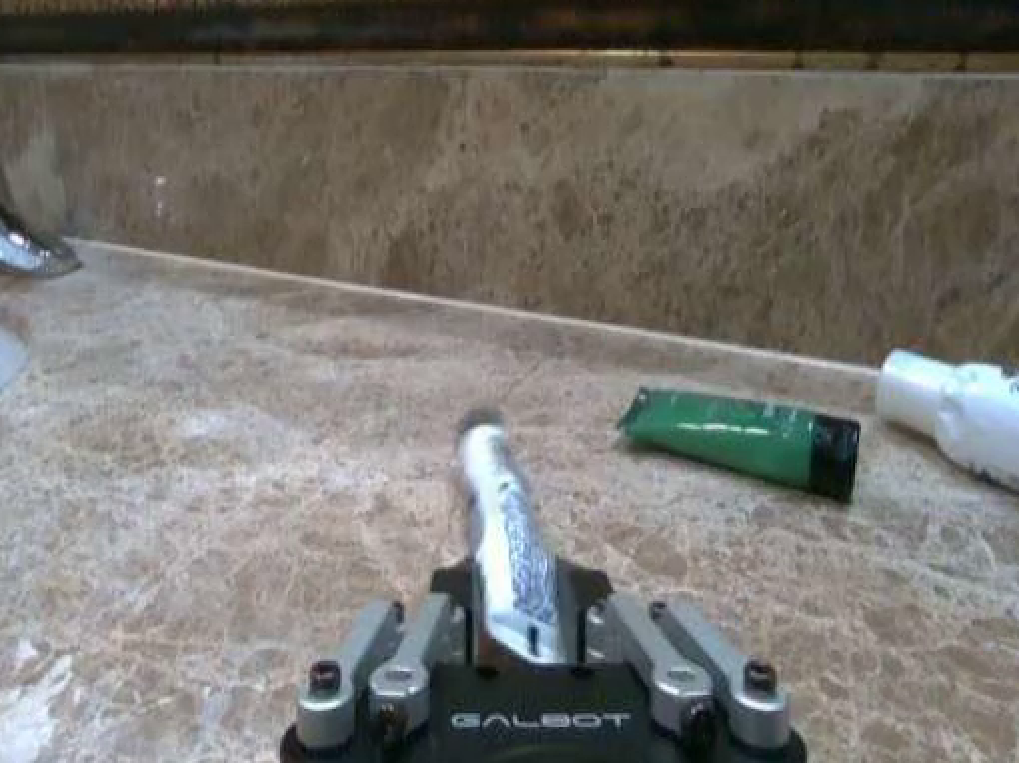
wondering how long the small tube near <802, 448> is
4 inches
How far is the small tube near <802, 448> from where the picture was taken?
11 inches
